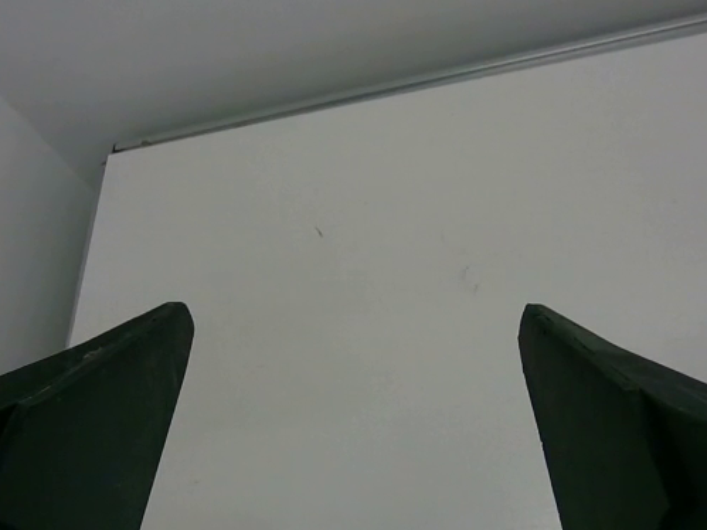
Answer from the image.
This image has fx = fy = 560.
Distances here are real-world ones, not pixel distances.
As the crow flies, pixel [675, 252] to pixel [41, 204] is sixty-five centimetres.
Pixel [391, 523] appears at a camera distance of thirty-seven centimetres.
distance from pixel [414, 332] to pixel [588, 89] is roughly thirty centimetres
Of pixel [675, 252] and pixel [74, 116], the one with the larger depth is pixel [74, 116].
For pixel [414, 332] versus pixel [145, 333], the deeper object is pixel [414, 332].
